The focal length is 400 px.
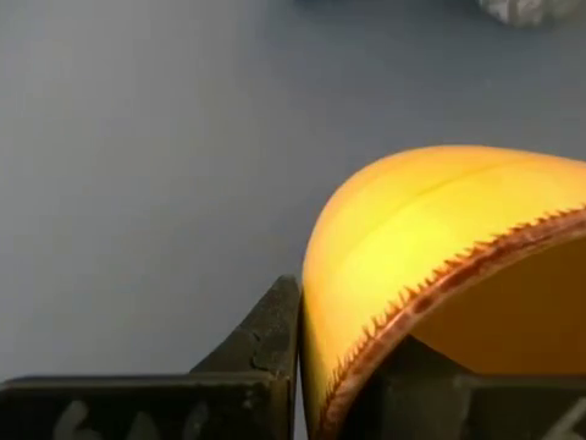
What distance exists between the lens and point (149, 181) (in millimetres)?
204

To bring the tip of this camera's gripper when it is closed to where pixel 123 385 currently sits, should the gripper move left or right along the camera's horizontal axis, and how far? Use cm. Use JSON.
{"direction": "left", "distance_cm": 1.9}

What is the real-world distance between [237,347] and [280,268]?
0.423ft

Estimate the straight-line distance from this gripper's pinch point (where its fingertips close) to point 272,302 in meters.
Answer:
0.025

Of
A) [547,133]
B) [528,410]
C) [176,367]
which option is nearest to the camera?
[528,410]

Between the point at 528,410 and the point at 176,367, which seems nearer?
the point at 528,410

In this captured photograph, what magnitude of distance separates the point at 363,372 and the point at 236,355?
2.0 centimetres

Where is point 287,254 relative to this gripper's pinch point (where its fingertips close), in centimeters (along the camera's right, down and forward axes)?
(-0.7, -0.3, 8.6)

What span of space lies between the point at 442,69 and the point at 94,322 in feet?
0.728

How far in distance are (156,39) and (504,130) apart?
19.4cm

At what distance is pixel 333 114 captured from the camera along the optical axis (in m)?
0.210

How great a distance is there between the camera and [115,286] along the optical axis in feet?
0.636

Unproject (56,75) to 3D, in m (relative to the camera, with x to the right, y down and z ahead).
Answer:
(-0.135, -0.082, 0.217)

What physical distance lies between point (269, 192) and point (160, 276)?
69mm

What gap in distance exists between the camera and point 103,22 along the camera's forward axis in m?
0.223

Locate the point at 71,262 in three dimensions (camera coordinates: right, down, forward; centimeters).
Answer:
(-11.4, 2.2, 19.6)

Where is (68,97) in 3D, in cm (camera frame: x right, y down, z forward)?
(-12.6, -6.9, 21.4)

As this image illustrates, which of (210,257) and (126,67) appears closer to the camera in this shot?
(210,257)

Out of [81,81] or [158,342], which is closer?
[158,342]

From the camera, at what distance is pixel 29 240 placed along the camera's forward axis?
19.8 cm

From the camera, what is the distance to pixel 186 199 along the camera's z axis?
0.663ft

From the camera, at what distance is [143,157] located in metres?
0.207

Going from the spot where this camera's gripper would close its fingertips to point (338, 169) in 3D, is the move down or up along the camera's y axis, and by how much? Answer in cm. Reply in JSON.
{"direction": "up", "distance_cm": 4.6}

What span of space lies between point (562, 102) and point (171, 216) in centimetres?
20.9

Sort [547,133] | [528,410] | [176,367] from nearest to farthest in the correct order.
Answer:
1. [528,410]
2. [176,367]
3. [547,133]

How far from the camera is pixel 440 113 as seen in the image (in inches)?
8.23

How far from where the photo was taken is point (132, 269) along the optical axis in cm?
19.5
